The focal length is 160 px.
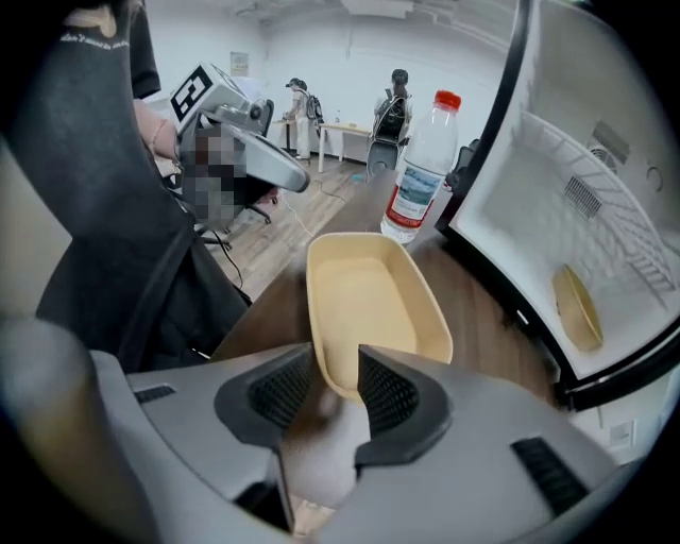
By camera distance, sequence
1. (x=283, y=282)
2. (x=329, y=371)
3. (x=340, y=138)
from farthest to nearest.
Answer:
(x=340, y=138) > (x=283, y=282) > (x=329, y=371)

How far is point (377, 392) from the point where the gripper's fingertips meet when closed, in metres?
0.05

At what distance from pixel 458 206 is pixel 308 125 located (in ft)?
11.58

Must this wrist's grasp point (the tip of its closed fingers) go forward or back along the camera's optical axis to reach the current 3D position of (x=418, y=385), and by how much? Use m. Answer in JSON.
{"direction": "back", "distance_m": 0.050}

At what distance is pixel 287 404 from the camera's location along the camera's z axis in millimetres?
73

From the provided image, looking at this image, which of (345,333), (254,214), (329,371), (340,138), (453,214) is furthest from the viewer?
(340,138)

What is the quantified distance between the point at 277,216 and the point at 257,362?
66.83 inches

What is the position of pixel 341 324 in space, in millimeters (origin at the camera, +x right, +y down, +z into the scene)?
(4, 60, 164)

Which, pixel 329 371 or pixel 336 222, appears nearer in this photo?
pixel 329 371

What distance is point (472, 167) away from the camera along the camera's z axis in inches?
6.69

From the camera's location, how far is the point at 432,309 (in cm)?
14.2

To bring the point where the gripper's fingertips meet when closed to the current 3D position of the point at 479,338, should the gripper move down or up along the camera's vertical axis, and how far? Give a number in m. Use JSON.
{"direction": "down", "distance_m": 0.043}

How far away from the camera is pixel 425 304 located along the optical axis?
15.1cm

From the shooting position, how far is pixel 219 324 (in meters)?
0.24

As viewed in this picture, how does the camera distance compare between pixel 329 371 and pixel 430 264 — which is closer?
pixel 329 371

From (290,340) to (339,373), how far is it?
0.06 m

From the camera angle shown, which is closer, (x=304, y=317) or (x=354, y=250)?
(x=304, y=317)

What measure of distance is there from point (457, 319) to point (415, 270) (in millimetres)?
102

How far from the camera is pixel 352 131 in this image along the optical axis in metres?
1.93

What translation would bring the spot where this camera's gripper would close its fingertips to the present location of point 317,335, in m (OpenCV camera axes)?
(-0.011, 0.003, 0.021)

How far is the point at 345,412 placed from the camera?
0.369ft

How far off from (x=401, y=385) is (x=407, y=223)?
0.717 ft

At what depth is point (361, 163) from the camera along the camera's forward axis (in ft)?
9.38

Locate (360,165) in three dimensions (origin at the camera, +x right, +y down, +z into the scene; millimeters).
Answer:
(456, -2078, 2904)

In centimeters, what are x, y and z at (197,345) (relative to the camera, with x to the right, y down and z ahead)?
(-24.7, 13.7, 21.0)

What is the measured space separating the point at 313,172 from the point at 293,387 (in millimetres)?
2857

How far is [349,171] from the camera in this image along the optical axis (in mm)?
2565
